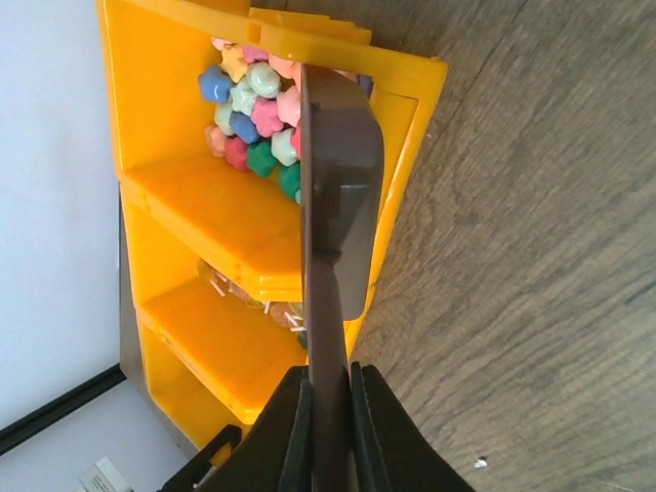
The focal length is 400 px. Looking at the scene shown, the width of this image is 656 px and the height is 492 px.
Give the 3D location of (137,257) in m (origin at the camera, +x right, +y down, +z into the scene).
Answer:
(-0.143, 0.009, 0.304)

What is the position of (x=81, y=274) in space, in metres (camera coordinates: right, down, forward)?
(-0.337, 0.039, 0.546)

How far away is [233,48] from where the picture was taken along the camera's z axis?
9.49 inches

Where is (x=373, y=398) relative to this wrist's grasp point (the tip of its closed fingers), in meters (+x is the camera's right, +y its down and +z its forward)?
(0.007, -0.006, -0.021)

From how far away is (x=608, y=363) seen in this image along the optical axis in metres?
0.189

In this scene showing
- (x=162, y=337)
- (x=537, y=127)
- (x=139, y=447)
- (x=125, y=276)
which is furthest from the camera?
(x=139, y=447)

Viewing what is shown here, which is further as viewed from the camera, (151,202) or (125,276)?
(125,276)

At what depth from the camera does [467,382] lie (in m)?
0.246

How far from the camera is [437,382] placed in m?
0.261

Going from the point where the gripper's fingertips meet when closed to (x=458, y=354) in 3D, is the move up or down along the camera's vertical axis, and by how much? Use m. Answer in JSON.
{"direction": "down", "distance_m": 0.031}

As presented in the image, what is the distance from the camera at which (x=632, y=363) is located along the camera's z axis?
0.182 meters

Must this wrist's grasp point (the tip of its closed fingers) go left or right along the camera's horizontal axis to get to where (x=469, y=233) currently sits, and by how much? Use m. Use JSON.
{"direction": "right", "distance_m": 0.074}

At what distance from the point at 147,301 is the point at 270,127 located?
18.8 centimetres

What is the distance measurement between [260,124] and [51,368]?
62.6 centimetres

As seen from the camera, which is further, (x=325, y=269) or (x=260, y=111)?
(x=260, y=111)

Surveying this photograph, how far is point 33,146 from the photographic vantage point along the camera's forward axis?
0.378 metres

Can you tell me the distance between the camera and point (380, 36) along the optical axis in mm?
201

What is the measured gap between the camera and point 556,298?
0.635 ft

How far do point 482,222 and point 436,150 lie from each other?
0.144 ft

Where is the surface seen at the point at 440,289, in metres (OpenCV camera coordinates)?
(0.067, 0.025, 0.233)

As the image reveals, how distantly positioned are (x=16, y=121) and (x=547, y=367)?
0.453 meters

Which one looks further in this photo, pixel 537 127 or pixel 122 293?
pixel 122 293

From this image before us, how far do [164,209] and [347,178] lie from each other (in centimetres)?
16.7

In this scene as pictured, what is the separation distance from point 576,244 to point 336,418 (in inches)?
6.07

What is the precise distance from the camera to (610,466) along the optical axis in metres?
0.207

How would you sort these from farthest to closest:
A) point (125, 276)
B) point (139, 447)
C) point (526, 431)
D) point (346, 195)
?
point (139, 447), point (125, 276), point (526, 431), point (346, 195)

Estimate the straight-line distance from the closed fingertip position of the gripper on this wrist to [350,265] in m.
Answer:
0.043
